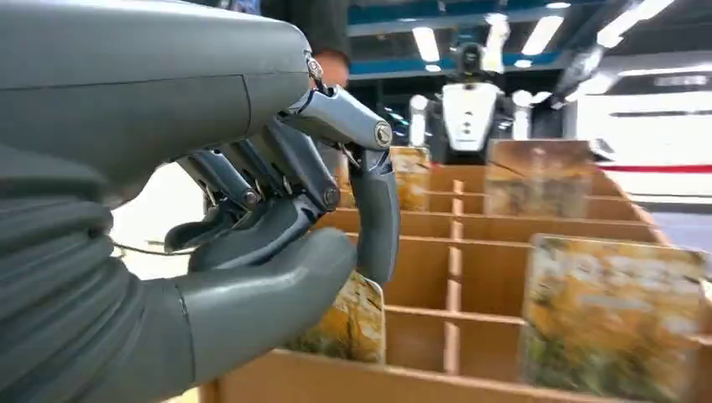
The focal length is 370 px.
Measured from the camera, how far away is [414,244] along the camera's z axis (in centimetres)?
18.9

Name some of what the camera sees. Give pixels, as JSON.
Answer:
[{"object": "yellow card", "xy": [346, 321]}]
